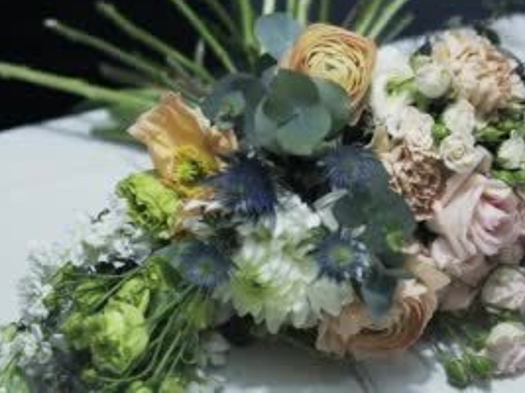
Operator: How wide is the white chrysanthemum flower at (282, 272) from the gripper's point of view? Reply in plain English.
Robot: Measured across, the white chrysanthemum flower at (282, 272) comes to 7.6 centimetres.
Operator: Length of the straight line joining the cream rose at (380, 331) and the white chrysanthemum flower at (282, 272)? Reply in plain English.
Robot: The direct distance between the cream rose at (380, 331) and the white chrysanthemum flower at (282, 272) works out to 8.0 centimetres.
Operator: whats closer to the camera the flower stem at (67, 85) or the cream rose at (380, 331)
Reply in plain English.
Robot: Checking the flower stem at (67, 85) against the cream rose at (380, 331), the one with less depth is the cream rose.
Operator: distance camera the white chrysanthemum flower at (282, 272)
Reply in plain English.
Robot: Along the camera's viewing axis, the white chrysanthemum flower at (282, 272) is 129.0 centimetres out.
